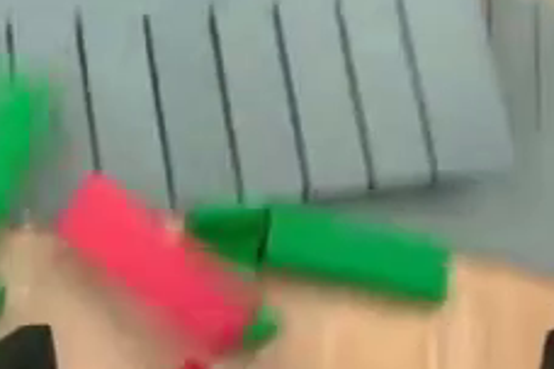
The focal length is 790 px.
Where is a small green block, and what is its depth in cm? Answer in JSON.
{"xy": [329, 246], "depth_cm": 36.0}
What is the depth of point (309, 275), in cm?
36.5
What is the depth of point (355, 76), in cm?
38.8
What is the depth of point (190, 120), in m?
0.373
